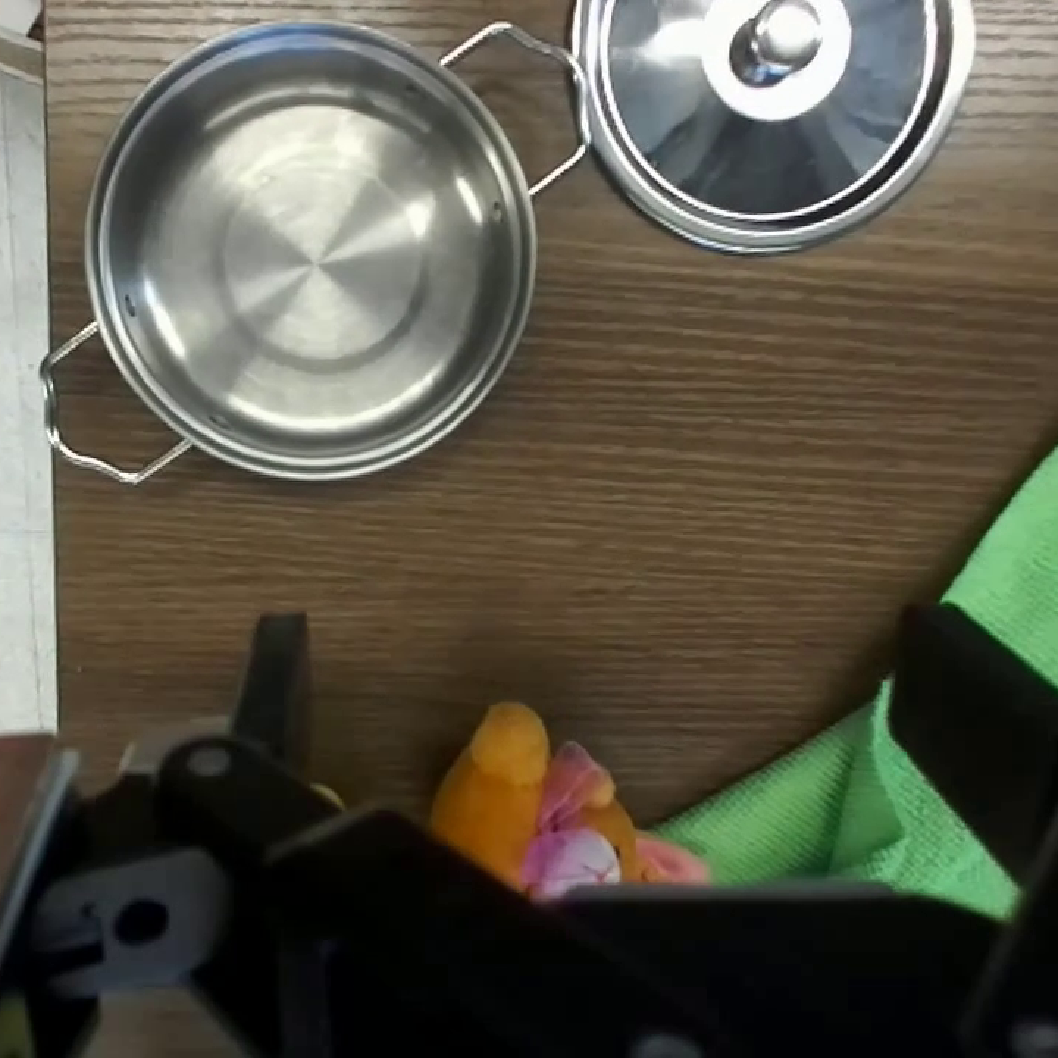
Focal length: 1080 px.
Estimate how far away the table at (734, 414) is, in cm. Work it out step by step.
Real size ≈ 15.7 cm
Edges: (596, 171), (881, 672)
Size in pixels = sqrt((881 - 596)^2 + (672 - 171)^2) = 576 px
Depth = focal length * real size / size in pixels = 1080 * 15.7 / 576 = 29.4 cm
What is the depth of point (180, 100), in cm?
25.8
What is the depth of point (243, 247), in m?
0.271
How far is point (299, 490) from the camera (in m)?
0.286
